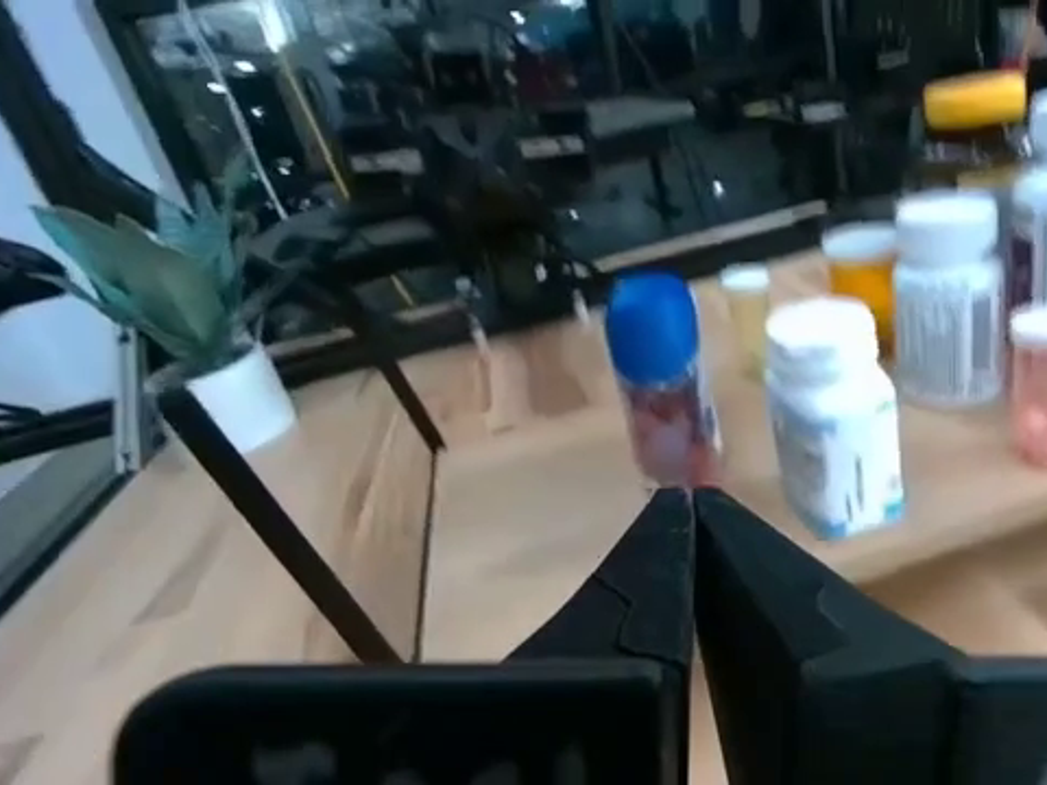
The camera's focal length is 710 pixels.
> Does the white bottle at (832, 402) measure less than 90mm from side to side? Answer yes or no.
Yes
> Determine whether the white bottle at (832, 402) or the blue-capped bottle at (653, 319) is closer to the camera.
white bottle
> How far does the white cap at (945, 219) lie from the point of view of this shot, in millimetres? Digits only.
313
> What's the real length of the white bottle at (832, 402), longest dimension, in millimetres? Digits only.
91
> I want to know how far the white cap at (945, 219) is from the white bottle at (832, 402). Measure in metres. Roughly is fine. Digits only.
0.12
